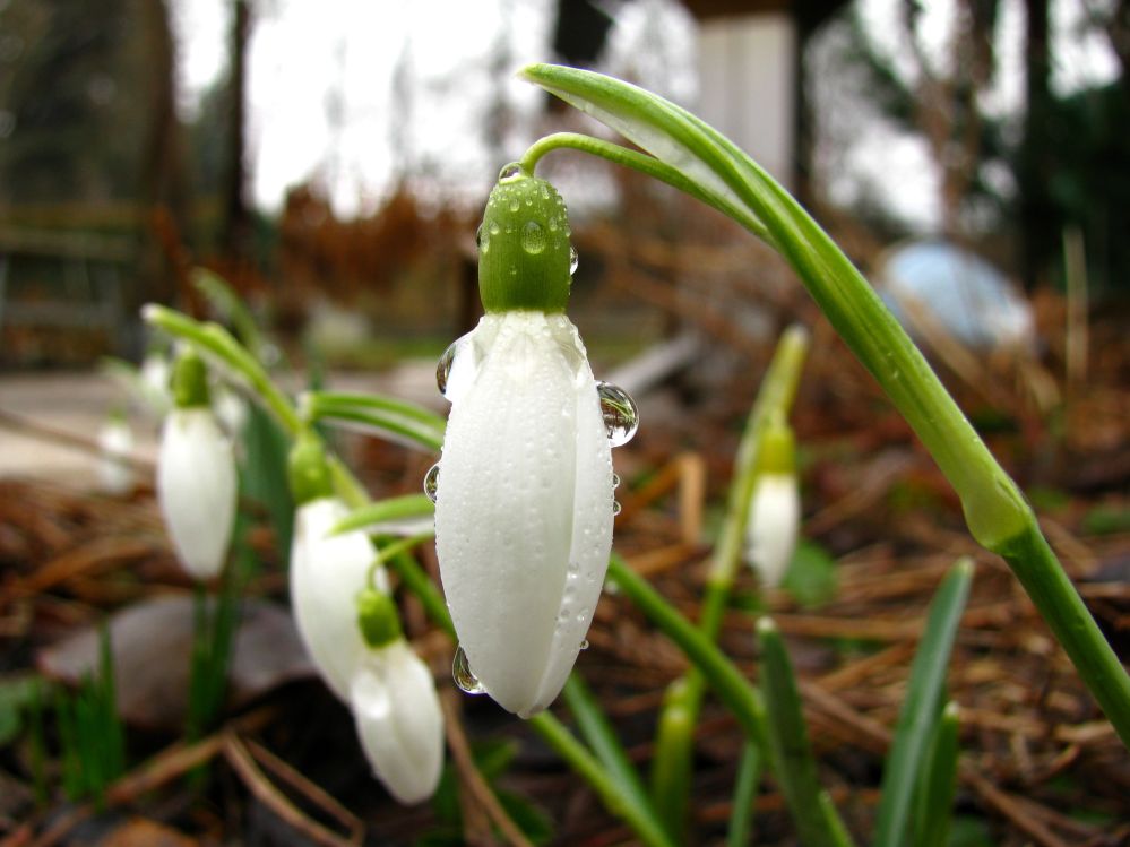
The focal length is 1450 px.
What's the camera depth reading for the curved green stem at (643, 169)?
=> 3 inches
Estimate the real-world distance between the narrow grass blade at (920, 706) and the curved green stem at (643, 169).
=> 2 inches
